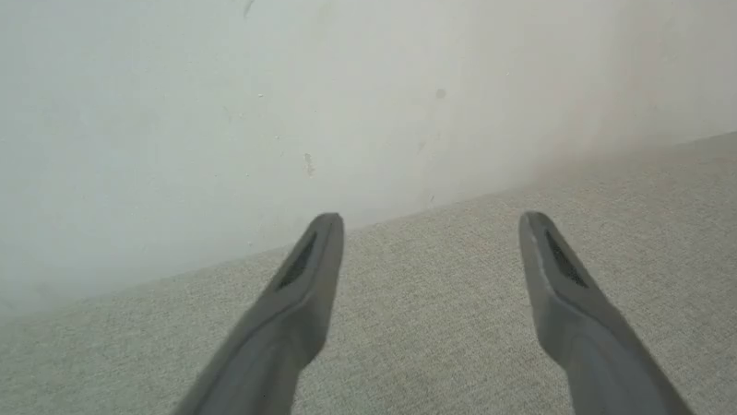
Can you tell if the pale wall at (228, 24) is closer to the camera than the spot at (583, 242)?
Nope

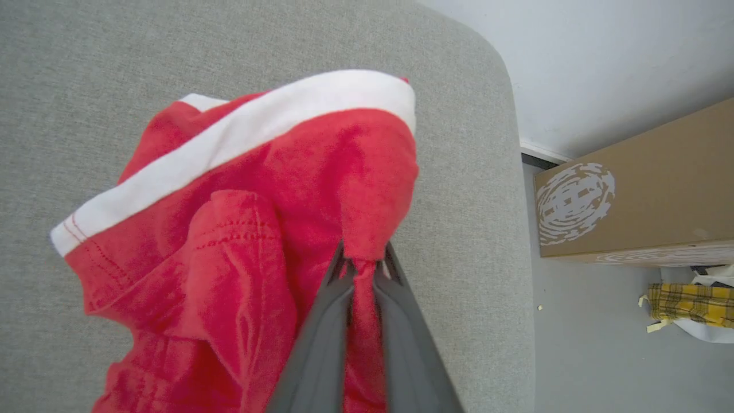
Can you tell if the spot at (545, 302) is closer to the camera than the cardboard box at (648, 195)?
Nope

